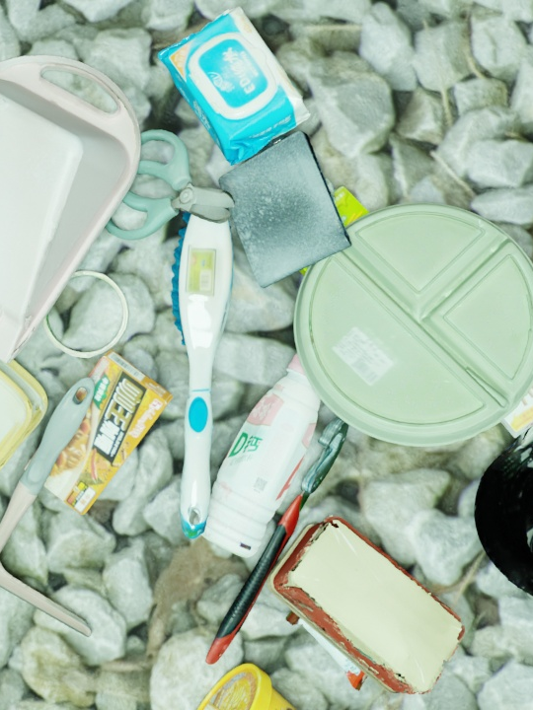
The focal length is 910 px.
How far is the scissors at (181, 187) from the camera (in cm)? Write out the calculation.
Edges: (122, 200), (233, 200)
Real size across the line of sight ≈ 10.4 cm
Apparent size = 233 - 122 = 111 px
Distance from the camera = focal length * real size / apparent size = 910 * 10.4 / 111 = 85.3 cm
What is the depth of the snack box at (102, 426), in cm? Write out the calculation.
Edges: (142, 372), (52, 494)
Real size across the line of sight ≈ 14.5 cm
Apparent size = sqrt((142 - 52)^2 + (494 - 372)^2) = 152 px
Distance from the camera = focal length * real size / apparent size = 910 * 14.5 / 152 = 86.8 cm
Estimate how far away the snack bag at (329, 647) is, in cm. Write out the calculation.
Edges: (290, 611), (362, 685)
Real size across the line of sight ≈ 10.0 cm
Apparent size = sqrt((362 - 290)^2 + (685 - 611)^2) = 103 px
Distance from the camera = focal length * real size / apparent size = 910 * 10.0 / 103 = 88.3 cm
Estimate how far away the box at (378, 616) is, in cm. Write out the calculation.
Edges: (289, 548), (442, 671)
Real size across the line of sight ≈ 18.3 cm
Apparent size = sqrt((442 - 289)^2 + (671 - 548)^2) = 196 px
Distance from the camera = focal length * real size / apparent size = 910 * 18.3 / 196 = 85.0 cm
